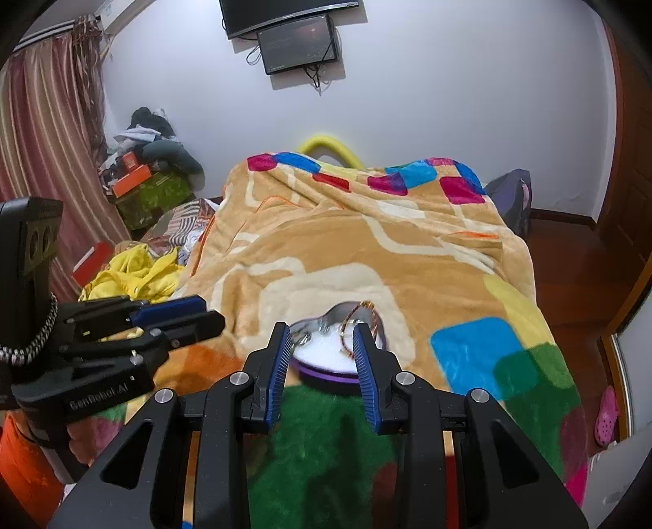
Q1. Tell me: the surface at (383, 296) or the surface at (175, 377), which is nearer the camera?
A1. The surface at (175, 377)

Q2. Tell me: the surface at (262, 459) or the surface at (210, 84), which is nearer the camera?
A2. The surface at (262, 459)

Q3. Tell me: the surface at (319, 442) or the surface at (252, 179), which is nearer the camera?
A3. The surface at (319, 442)

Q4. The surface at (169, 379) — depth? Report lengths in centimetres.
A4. 20.1 centimetres

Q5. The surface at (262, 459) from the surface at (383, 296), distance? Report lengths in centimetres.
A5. 22.1 centimetres

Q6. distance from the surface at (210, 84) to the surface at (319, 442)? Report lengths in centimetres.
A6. 171.2 centimetres

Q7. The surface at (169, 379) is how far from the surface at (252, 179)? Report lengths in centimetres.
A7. 57.3 centimetres

